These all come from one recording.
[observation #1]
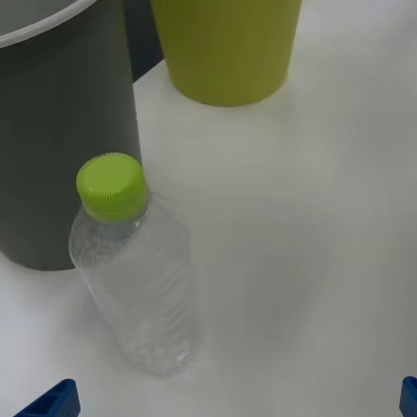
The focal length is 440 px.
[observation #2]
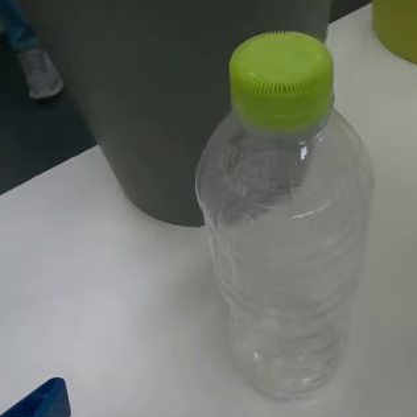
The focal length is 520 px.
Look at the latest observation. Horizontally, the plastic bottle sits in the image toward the right.
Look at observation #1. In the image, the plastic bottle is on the left.
